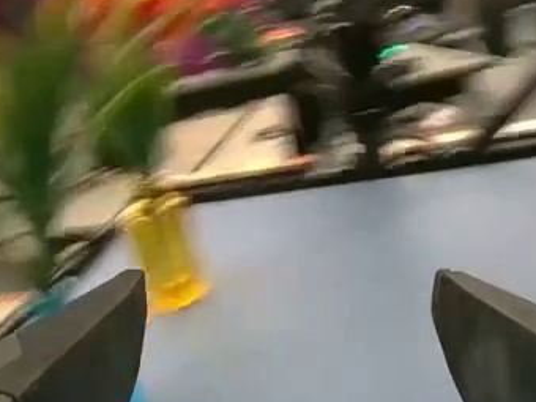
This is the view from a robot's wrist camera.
Does the yellow vase at <155, 219> lie left or right of the jaws? Tell me briefly.
=> Relative to my fingers, the yellow vase at <155, 219> is on my left.
How far back from the lens is the yellow vase at <155, 219>? Tell me briefly.
=> The depth of the yellow vase at <155, 219> is 47.8 centimetres.
